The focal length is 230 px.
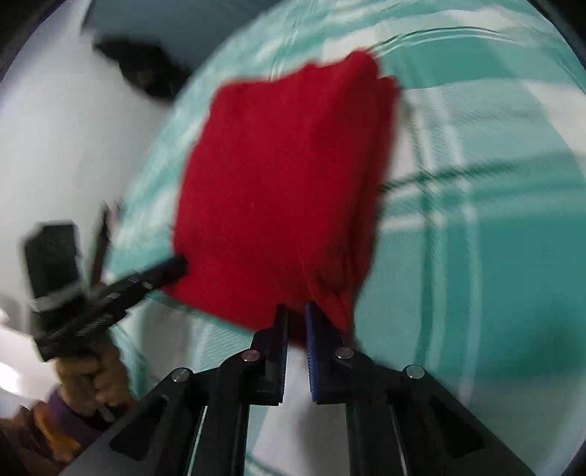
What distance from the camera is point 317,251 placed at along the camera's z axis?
0.103 meters

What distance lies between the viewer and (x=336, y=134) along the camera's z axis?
4.39 inches

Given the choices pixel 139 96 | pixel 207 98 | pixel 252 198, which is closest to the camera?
pixel 252 198

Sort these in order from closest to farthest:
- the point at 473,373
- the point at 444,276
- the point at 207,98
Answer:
1. the point at 473,373
2. the point at 444,276
3. the point at 207,98

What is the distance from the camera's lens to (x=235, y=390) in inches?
2.22

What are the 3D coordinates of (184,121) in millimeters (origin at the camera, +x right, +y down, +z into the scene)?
(-251, -275, 439)

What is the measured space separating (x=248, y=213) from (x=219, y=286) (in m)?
0.051

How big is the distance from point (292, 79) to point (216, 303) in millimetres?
193

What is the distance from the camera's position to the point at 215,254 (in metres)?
0.152

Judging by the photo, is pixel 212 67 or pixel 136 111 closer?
pixel 212 67

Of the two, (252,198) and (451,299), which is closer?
(451,299)

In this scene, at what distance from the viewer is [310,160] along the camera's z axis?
4.66 inches

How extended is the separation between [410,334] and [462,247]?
3.7 centimetres

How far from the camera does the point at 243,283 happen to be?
5.12 inches

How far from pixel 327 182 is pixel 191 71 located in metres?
2.613

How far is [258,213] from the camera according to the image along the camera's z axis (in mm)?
139

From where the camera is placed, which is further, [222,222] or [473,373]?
[222,222]

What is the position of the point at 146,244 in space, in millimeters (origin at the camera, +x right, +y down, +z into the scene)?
(-226, 7, 300)

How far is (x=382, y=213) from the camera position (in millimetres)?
95

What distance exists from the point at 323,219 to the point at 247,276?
5.7cm

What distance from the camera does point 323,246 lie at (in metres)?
0.101

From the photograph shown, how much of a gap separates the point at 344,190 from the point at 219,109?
0.204 metres

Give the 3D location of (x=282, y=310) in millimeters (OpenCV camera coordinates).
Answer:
(-5, 34, 105)
